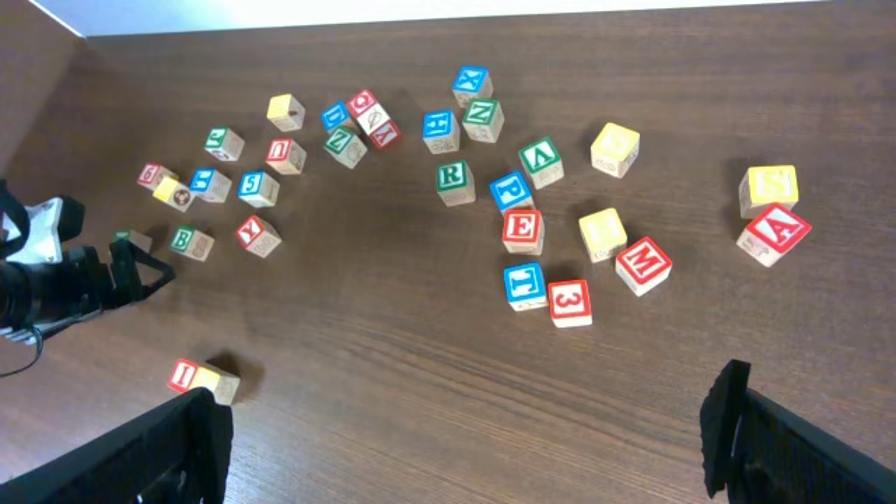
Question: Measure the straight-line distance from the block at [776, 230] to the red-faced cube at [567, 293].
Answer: about 15.5 cm

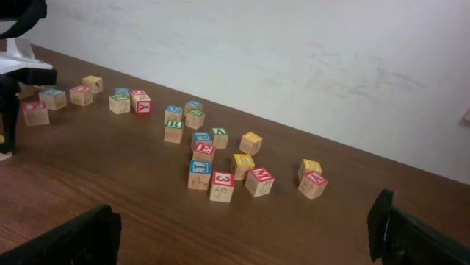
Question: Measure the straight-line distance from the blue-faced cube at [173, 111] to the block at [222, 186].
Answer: about 22.3 cm

